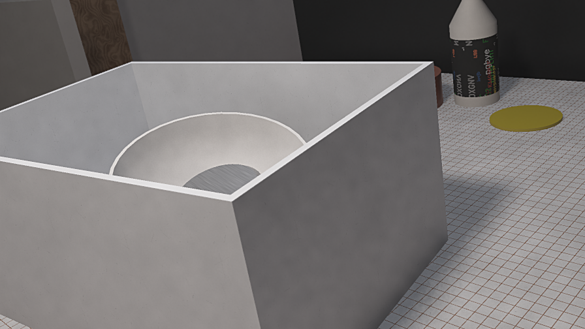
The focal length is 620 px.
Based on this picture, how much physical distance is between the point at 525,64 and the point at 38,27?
5.550 ft

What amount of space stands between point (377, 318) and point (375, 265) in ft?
0.144

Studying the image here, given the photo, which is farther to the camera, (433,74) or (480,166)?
(480,166)

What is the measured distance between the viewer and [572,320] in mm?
449

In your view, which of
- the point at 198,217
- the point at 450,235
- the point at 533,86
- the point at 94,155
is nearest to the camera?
the point at 198,217

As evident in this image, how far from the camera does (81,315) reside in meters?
0.487

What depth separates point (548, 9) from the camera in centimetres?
96.1

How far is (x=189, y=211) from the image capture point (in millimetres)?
351

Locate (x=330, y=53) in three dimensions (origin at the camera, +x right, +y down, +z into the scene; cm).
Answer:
(7.9, -23.3, 130.9)

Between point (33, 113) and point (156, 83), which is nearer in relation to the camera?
point (33, 113)

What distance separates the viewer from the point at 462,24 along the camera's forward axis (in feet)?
2.808

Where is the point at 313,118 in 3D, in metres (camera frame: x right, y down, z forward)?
(0.020, -0.045, 0.603)

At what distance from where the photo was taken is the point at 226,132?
61.0cm

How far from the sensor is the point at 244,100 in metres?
0.647

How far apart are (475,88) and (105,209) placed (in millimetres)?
626

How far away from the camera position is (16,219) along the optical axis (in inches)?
19.08

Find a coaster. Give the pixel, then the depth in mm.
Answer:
(525, 118), 810 mm

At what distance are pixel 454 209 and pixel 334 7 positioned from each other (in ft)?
2.375
